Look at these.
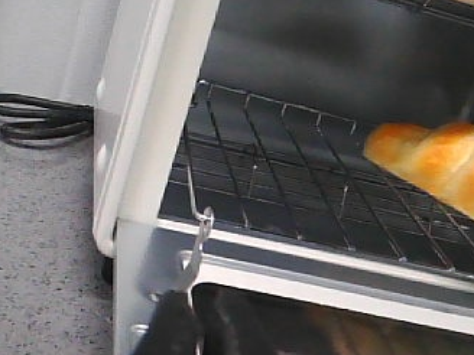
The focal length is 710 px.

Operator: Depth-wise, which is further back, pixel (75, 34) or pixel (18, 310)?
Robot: pixel (75, 34)
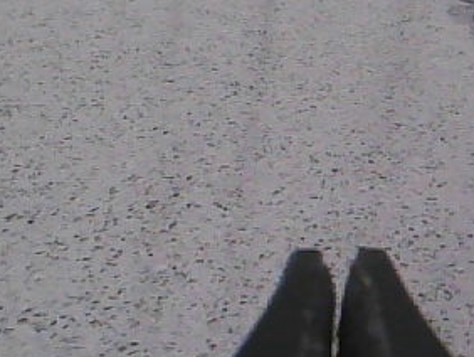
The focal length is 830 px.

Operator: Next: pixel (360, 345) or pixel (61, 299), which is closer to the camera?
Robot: pixel (360, 345)
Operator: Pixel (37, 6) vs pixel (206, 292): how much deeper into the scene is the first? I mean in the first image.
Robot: about 0.243 m
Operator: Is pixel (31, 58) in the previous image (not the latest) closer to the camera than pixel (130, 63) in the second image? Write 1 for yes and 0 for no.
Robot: 0
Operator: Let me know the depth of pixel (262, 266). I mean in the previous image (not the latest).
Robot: about 0.338 m
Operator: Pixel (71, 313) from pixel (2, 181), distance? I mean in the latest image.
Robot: about 0.078 m
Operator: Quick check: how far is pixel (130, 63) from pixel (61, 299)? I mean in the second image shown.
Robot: about 0.167 m
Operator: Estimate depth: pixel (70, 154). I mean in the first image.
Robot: about 0.500 m
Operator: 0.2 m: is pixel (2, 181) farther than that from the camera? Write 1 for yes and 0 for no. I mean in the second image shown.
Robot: 1
